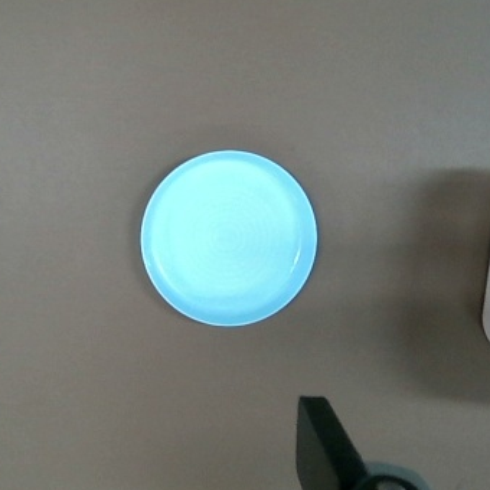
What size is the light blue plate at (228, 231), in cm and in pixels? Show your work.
Actual span ≈ 18.6 cm
Edge pixels: (141, 238), (316, 238)
Apparent span = 316 - 141 = 175 px
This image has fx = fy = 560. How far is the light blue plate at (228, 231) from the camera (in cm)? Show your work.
Depth = focal length * actual span / apparent span = 560 * 18.6 / 175 = 59.5 cm
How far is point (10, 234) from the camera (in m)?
0.606
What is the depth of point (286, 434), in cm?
61.8
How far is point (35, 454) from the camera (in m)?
0.615
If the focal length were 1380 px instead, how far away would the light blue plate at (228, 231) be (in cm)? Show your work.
Depth = focal length * actual span / apparent span = 1380 * 18.6 / 175 = 146.7 cm
